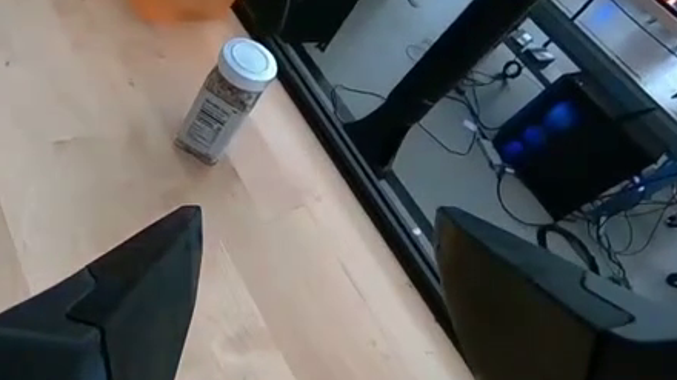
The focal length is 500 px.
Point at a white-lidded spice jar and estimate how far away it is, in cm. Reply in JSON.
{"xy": [242, 76], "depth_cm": 36.1}
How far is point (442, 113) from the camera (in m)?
2.377
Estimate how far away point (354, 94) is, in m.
2.132
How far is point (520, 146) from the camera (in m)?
2.317
